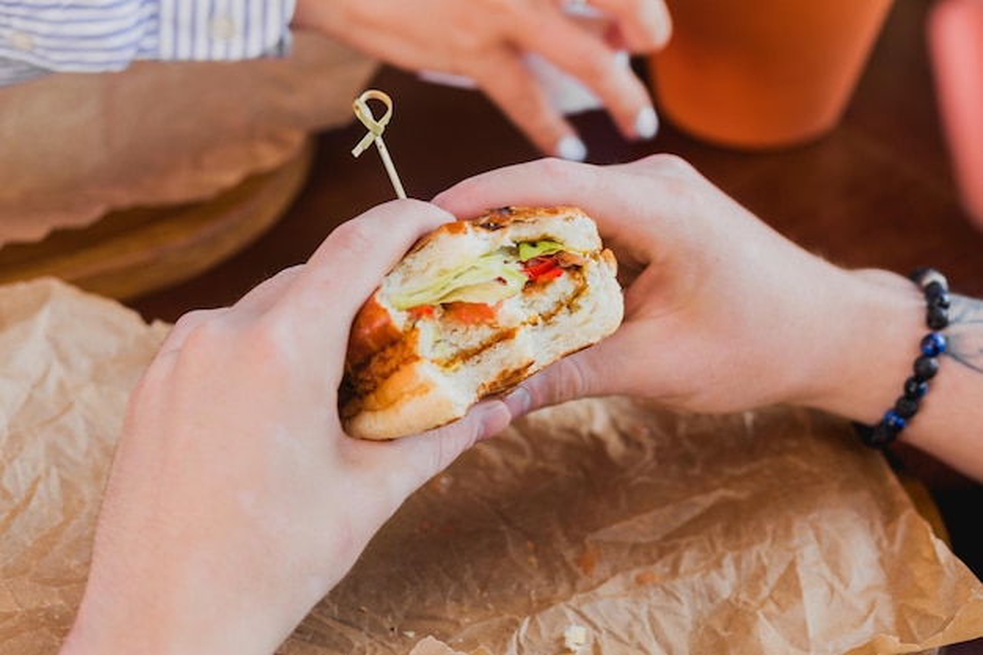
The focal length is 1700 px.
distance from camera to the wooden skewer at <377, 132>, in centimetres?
56.1 centimetres.
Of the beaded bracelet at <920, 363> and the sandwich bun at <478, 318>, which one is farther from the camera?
The beaded bracelet.
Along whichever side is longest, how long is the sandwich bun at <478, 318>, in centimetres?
9.9 centimetres.
